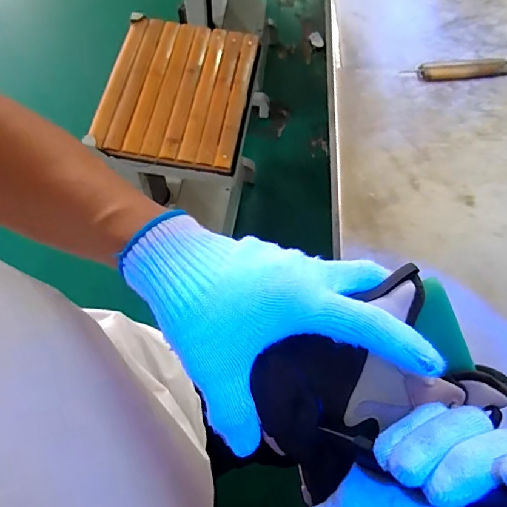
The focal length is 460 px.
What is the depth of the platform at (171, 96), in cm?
95.2
